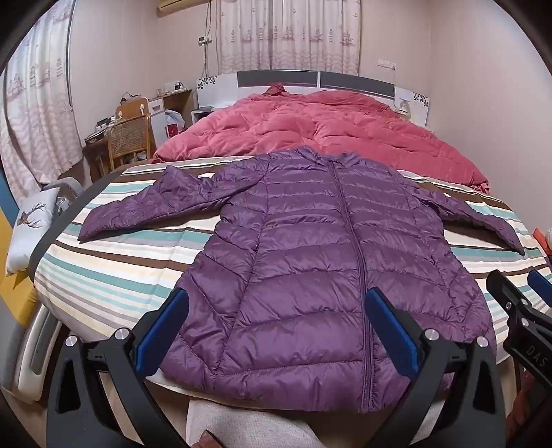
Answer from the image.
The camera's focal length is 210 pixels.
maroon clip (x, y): Not in this picture
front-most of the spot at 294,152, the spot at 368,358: spot at 368,358
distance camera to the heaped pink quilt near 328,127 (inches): 29
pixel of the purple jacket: 310,258
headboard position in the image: 310,79
